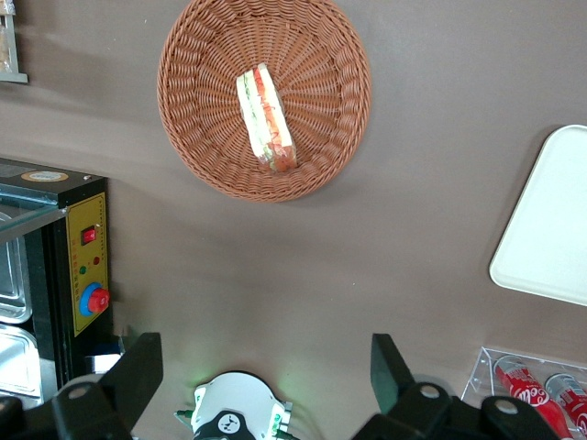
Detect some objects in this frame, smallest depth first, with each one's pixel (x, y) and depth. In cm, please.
wrapped sandwich: [271, 140], 43.0 cm
brown wicker basket: [316, 60], 50.1 cm
silver metal tray: [15, 293], 55.5 cm
white tray: [542, 250], 56.8 cm
red soda can: [511, 370], 60.8 cm
clear plastic bin: [482, 383], 65.5 cm

